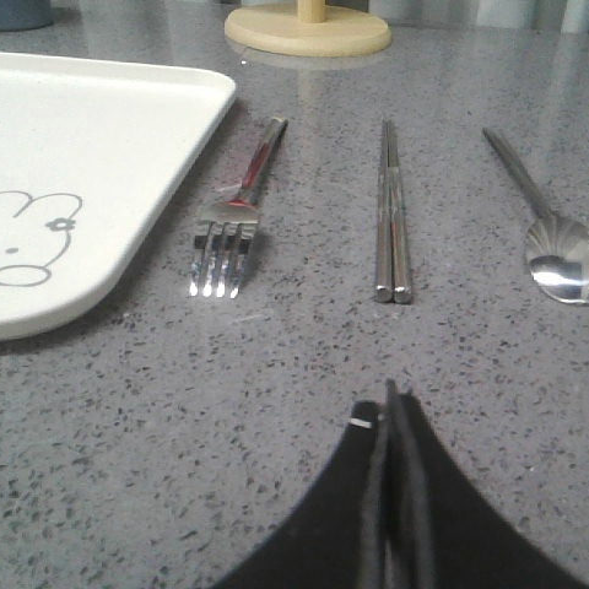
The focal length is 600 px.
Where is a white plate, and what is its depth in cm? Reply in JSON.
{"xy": [96, 140], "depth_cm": 32.5}
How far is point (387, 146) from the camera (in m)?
0.35
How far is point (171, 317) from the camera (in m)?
0.21
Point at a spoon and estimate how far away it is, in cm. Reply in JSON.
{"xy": [568, 260], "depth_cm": 26.2}
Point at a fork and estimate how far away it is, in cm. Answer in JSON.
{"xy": [230, 221], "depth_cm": 24.5}
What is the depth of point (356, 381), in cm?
19.6
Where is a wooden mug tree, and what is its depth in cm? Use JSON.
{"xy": [309, 27], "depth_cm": 52.3}
